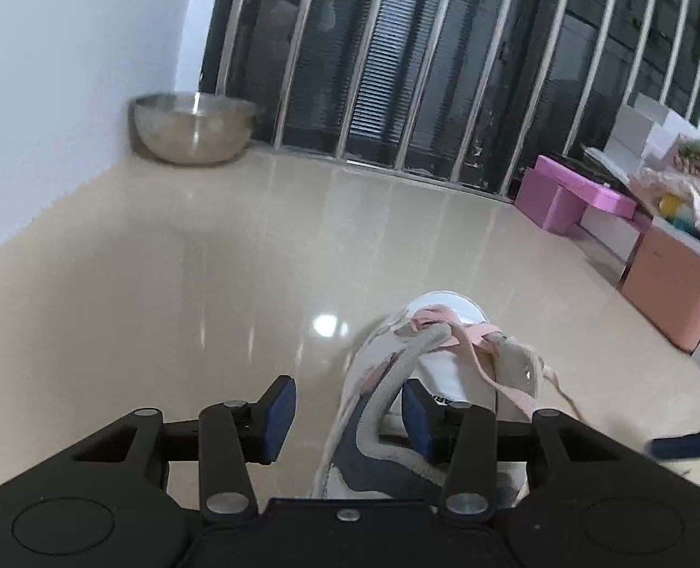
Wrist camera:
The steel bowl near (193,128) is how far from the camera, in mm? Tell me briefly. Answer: 525 millimeters.
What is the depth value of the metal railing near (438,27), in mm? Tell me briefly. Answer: The camera is 640 millimeters from the metal railing near (438,27).
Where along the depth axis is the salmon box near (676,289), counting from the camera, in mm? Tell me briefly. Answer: That's 431 millimeters.
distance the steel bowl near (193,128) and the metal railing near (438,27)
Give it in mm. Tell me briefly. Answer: Close to 480 millimeters.
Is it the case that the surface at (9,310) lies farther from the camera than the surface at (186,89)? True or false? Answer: false
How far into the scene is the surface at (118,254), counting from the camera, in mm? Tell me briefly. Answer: 328 millimeters from the camera.
